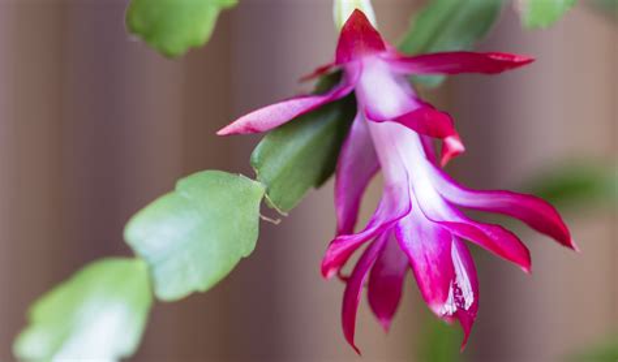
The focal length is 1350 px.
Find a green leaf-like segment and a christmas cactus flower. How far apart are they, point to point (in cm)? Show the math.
Green leaf-like segment: pixel (197, 232), depth: about 25.2 cm
Christmas cactus flower: pixel (407, 182), depth: about 26.9 cm
Difference across the image: about 4.2 cm
Depth difference = 26.9 - 25.2 = 1.7 cm
Distance = sqrt(difference across the image^2 + depth difference^2) = sqrt(4.2^2 + 1.7^2) = 4.5 cm
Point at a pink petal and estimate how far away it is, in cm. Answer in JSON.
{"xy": [456, 63], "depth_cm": 27.3}
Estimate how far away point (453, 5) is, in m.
0.335
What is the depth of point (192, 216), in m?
0.253
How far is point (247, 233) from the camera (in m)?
0.258
